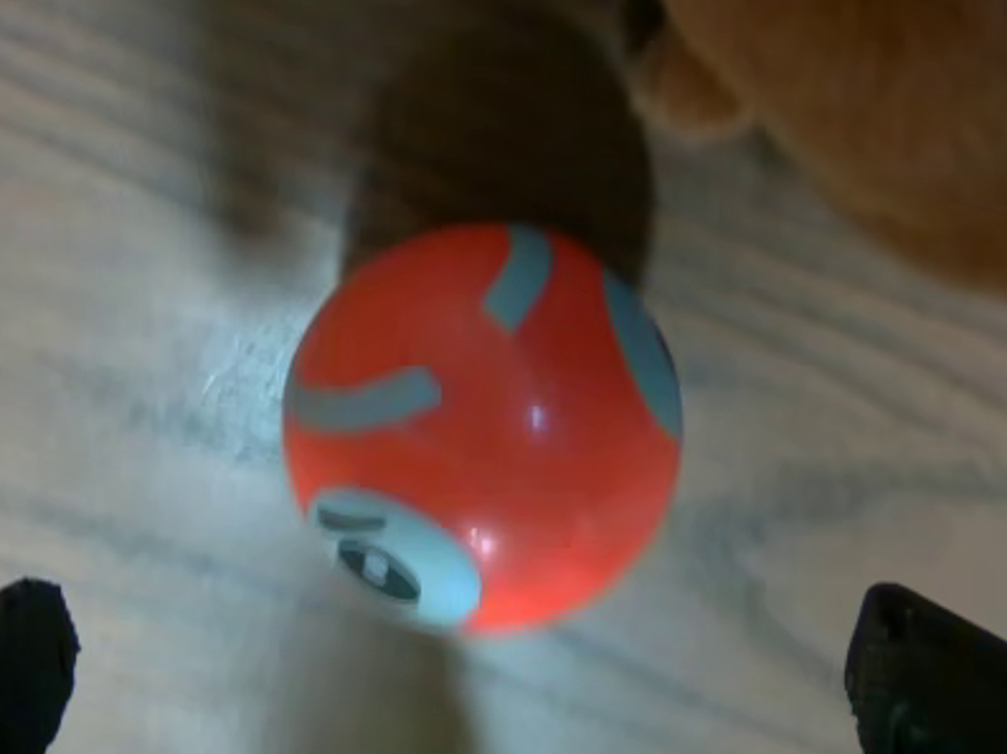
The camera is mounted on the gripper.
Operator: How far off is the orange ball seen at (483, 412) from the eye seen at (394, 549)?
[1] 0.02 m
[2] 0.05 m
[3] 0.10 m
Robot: 1
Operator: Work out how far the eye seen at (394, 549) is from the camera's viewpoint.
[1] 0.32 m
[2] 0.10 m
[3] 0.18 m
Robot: 2
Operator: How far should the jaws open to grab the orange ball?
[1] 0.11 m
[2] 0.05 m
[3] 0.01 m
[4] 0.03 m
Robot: 2
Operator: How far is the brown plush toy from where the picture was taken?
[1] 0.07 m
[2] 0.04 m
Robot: 1
